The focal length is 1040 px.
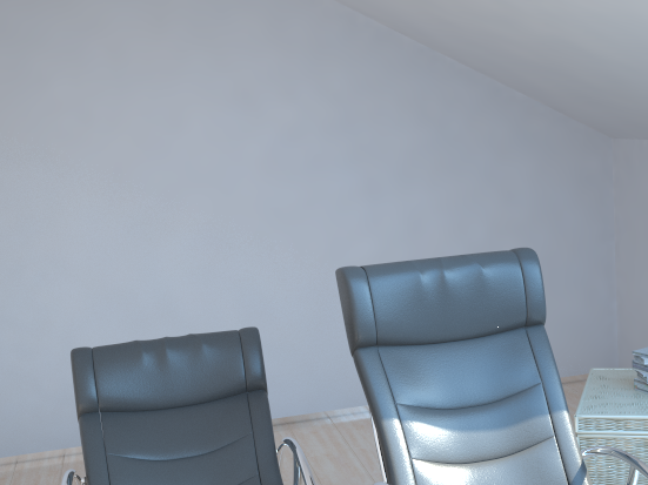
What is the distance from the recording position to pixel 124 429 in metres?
3.96

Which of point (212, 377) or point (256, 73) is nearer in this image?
point (212, 377)

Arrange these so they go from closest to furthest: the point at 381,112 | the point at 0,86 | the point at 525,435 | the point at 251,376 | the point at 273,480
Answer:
1. the point at 525,435
2. the point at 273,480
3. the point at 251,376
4. the point at 0,86
5. the point at 381,112

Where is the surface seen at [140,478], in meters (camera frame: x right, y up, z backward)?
(-0.66, -0.85, -3.77)

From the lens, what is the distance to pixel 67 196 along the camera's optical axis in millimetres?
5742

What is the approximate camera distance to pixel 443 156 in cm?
610

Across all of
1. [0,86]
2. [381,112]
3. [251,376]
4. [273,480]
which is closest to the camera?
[273,480]

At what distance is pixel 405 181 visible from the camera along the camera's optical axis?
19.9 feet

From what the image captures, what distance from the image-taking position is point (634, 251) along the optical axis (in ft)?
20.1

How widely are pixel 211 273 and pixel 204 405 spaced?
6.24ft

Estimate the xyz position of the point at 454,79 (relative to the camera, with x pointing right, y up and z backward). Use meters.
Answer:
(0.76, 0.95, -6.06)

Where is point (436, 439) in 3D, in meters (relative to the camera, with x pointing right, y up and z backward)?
(0.38, -0.67, -3.47)

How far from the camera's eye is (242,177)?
5.90m

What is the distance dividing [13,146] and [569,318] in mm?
3362

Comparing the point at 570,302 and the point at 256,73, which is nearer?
the point at 256,73

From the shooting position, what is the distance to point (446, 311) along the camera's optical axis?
3.68m

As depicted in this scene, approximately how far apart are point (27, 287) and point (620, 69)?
3.28 m

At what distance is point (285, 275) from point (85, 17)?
1.73 m

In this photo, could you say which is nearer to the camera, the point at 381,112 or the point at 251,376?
the point at 251,376

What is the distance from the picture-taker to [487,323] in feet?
12.2

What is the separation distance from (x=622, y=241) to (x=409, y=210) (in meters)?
1.34

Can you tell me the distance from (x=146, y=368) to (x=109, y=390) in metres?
0.16

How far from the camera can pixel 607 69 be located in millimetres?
4671
